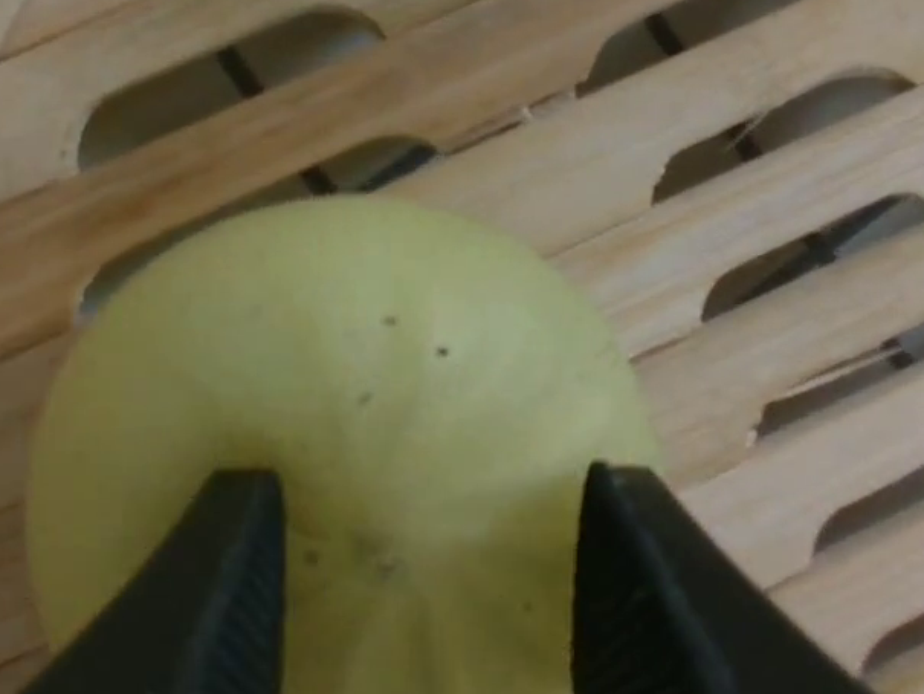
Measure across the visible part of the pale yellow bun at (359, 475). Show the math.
Physical size ≈ 4.6 cm
Edge pixels: (63, 367), (573, 553)
Apparent size = √((573 − 63)² + (553 − 367)²) = 543 px
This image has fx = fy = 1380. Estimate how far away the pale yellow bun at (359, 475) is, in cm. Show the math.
Distance from the camera = focal length × physical size / apparent size = 1380 × 4.6 / 543 = 11.7 cm
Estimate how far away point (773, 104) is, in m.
0.15
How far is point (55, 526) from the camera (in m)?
0.12
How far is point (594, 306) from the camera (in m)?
0.14
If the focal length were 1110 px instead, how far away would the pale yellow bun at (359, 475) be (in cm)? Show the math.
Distance from the camera = focal length × physical size / apparent size = 1110 × 4.6 / 543 = 9.4 cm
